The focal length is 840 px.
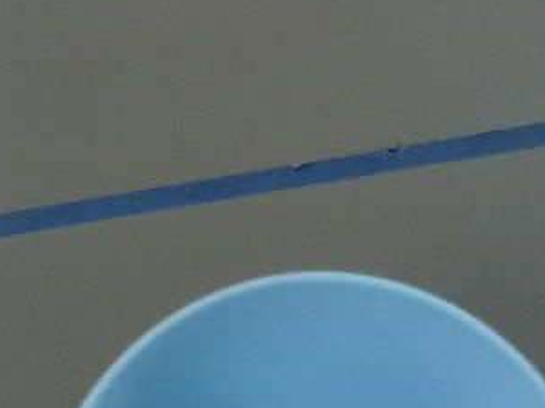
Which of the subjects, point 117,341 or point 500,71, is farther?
point 500,71

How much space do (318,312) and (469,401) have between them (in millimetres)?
29

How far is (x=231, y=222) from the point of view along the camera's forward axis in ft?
0.849

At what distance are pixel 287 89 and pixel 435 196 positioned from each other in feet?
0.225

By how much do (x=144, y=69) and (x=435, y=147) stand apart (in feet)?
0.363

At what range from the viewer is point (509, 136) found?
27.0cm

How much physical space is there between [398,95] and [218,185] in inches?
2.77

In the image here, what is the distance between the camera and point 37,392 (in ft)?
0.748

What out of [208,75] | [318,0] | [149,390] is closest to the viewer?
[149,390]

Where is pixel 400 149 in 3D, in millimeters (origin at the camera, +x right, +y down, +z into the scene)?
(41, -18, 271)

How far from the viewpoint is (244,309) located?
139 mm

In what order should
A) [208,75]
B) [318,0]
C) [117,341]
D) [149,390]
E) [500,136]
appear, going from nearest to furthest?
1. [149,390]
2. [117,341]
3. [500,136]
4. [208,75]
5. [318,0]

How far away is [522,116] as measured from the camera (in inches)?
10.82

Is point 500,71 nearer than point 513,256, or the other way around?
point 513,256

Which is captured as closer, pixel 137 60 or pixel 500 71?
pixel 500 71

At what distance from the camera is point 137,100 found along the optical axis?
0.976ft

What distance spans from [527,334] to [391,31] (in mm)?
131

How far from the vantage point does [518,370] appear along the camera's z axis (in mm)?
129

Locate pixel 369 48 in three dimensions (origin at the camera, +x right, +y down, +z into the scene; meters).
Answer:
(0.035, -0.057, 0.303)

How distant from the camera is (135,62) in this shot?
31.1cm

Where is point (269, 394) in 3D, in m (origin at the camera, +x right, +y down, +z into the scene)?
(0.000, 0.034, 0.152)

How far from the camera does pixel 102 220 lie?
0.264 m
